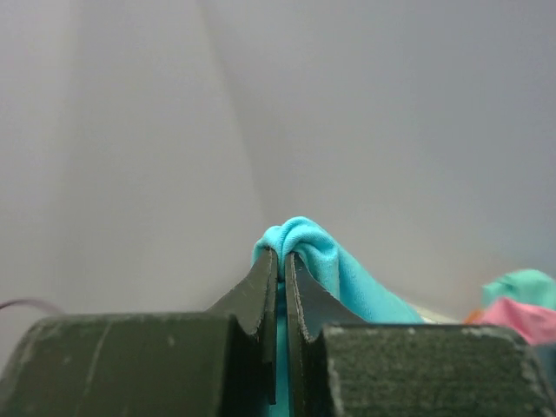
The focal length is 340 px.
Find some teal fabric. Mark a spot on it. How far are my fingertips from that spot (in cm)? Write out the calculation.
Where the fingertips would meet: at (281, 255), depth ≈ 14.9 cm
Teal fabric: at (532, 287), depth ≈ 56.2 cm
Forward = object depth - fingertip depth = 56.2 - 14.9 = 41.3 cm
Right of the fingertips ≈ 41.3 cm
Down from the fingertips ≈ 10.4 cm
Distance = sqrt(forward^2 + right^2 + down^2) = sqrt(41.3^2 + 41.3^2 + 10.4^2) = 59.3 cm
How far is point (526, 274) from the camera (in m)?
0.577
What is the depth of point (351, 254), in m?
0.960
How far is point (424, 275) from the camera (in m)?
0.811
